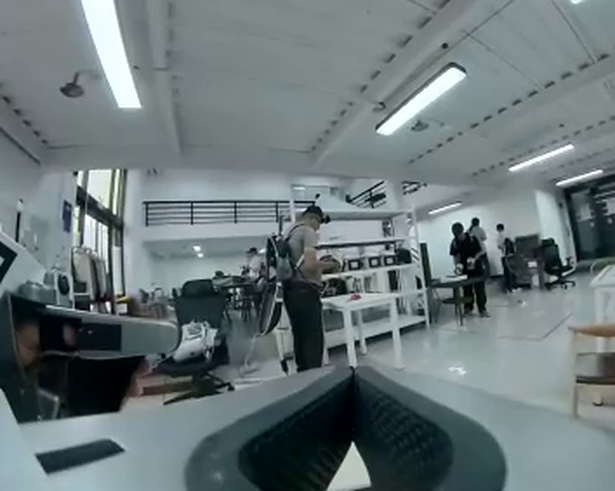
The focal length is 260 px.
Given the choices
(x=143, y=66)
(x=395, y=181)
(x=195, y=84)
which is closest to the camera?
(x=143, y=66)

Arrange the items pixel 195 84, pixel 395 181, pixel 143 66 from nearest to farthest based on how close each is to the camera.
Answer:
pixel 143 66
pixel 195 84
pixel 395 181

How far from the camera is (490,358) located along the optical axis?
2.063 meters

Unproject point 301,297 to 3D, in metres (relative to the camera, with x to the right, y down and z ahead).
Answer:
(-0.058, 0.458, 2.291)

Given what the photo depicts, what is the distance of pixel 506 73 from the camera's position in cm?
201.2

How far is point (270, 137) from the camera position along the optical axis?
3.544m

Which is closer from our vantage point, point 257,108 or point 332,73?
point 332,73

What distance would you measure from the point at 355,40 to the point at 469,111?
6.638 feet

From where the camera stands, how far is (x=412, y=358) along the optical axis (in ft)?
8.522

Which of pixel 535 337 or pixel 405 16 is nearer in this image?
pixel 405 16

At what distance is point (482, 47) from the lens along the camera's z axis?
1.734 meters

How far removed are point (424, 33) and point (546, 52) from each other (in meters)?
1.445

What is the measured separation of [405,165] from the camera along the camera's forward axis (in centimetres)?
435.2

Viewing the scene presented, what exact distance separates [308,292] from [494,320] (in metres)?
2.875

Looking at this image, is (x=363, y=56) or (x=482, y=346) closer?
(x=363, y=56)

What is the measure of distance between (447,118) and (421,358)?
10.286ft

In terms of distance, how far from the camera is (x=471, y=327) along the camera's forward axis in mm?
3136

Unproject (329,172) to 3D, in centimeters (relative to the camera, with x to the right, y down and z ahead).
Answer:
(34.0, -120.0, 417.7)

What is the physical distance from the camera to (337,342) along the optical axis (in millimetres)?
3412

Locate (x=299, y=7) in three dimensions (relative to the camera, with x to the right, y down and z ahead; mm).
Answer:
(-122, -1754, 1534)

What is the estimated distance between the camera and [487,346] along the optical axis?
7.749 ft

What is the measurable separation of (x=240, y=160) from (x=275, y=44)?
2.050 m

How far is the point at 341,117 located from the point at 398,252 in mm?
2185
